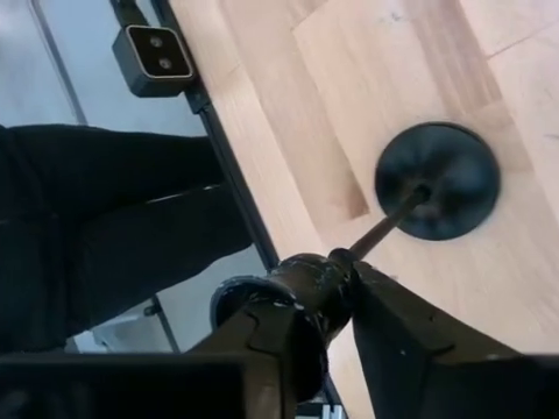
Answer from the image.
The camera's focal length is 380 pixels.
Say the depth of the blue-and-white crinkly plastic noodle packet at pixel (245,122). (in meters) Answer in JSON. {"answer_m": null}
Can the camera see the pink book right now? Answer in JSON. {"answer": false}
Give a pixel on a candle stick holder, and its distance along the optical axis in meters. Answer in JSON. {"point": [438, 182], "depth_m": 0.205}
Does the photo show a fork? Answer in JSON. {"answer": false}
